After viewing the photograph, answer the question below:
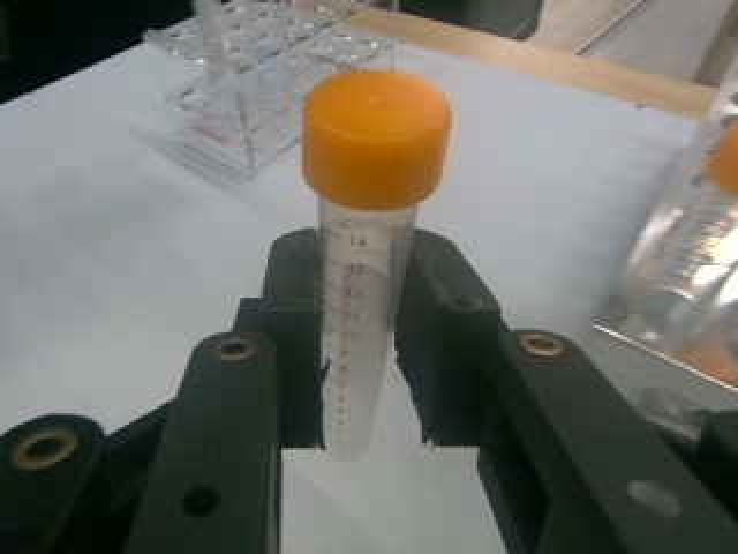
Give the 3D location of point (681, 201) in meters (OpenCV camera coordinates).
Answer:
(0.107, -0.026, 0.183)

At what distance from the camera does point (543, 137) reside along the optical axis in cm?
34.3

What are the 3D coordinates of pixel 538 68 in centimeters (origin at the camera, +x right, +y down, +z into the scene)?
(14.6, -18.1, 44.8)

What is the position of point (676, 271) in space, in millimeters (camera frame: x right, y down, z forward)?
(93, -2, 161)

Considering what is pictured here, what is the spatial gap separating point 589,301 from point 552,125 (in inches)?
6.16

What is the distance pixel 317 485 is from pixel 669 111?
38.2cm

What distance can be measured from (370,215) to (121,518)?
1.95 inches

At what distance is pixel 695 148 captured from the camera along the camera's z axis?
8.25 inches

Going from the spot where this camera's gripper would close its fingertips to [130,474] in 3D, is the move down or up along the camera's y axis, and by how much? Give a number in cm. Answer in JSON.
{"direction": "down", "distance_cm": 2.0}

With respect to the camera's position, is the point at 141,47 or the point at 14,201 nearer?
the point at 14,201

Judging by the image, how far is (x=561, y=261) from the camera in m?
0.27

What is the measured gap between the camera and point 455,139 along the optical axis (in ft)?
1.12

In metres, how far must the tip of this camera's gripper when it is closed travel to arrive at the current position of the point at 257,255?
0.17

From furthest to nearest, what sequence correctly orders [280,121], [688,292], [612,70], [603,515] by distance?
[612,70] → [280,121] → [688,292] → [603,515]

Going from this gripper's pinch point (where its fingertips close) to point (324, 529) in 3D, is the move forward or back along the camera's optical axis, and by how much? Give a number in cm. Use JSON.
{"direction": "forward", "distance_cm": 6.3}

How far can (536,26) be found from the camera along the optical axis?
1.97 meters

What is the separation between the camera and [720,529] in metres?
0.05

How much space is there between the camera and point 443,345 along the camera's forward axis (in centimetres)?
7.8

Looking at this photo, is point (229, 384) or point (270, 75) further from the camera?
point (270, 75)

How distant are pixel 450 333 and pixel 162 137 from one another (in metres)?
0.33

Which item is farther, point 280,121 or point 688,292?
point 280,121

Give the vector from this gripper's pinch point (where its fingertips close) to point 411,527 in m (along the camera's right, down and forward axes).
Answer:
(0.016, 0.081, 0.065)

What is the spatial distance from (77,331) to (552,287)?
0.760ft

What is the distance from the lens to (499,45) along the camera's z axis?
0.48 meters

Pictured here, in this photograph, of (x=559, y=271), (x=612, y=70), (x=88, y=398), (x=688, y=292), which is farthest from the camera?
(x=612, y=70)

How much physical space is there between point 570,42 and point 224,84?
2.14 metres

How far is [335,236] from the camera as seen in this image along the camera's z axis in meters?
0.07
